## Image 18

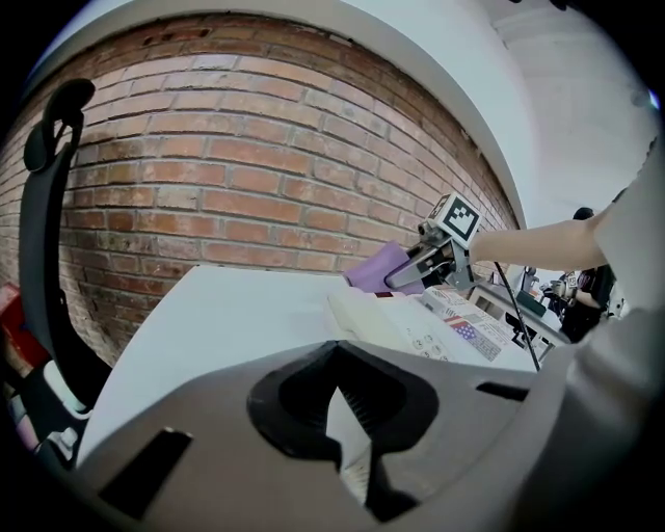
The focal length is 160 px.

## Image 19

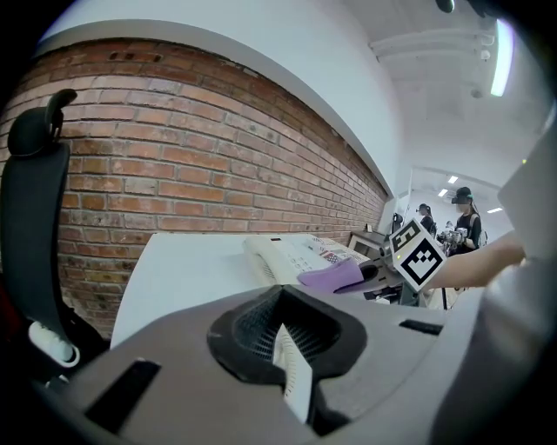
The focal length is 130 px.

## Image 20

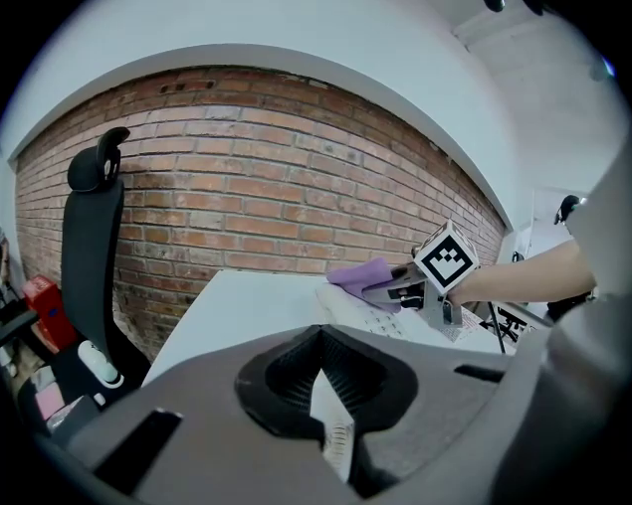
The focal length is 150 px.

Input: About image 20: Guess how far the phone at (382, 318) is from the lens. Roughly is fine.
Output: Close to 27 centimeters.
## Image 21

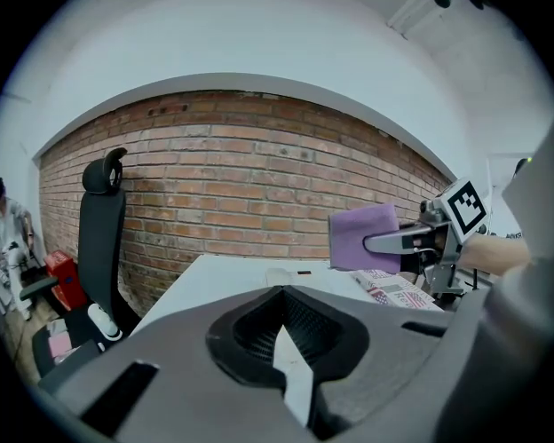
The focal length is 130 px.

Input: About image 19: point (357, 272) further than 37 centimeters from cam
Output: Nope
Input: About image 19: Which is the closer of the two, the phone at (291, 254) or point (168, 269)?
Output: Point (168, 269), it seems.
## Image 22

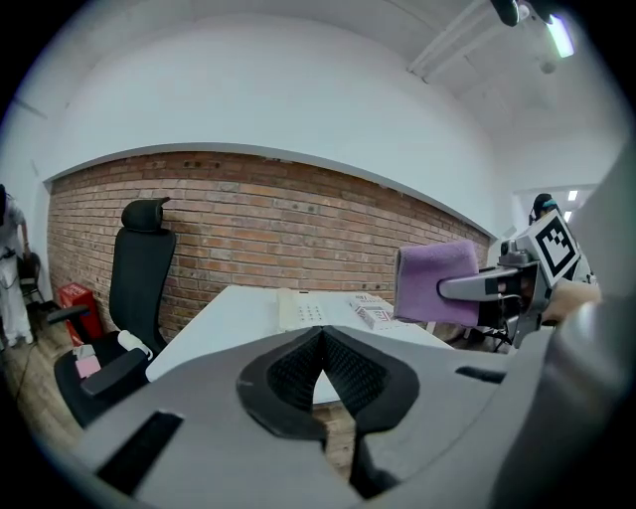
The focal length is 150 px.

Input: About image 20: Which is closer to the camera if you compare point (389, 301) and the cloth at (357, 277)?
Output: Pretty sure it's point (389, 301).
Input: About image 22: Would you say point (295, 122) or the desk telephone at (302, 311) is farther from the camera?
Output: Point (295, 122) lies farther out.
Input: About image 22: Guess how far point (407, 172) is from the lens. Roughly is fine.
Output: The depth is 77 centimeters.
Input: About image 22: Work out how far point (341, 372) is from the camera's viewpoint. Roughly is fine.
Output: It's about 8 centimeters away.
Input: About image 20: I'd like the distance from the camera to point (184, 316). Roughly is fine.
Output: Somewhere near 23 centimeters.
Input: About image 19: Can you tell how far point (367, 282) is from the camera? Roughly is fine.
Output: Estimated at 19 centimeters.
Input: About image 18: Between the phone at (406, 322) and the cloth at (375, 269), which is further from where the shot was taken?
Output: The cloth, I'd say.
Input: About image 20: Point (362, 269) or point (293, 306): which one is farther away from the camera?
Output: Point (293, 306), it's more distant.
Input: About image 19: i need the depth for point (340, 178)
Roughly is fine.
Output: I'd estimate 92 centimeters.
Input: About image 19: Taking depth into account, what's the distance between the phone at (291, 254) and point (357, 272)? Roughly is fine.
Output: Just about 18 centimeters.
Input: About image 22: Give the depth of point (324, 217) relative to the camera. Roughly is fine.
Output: About 81 centimeters from the camera.
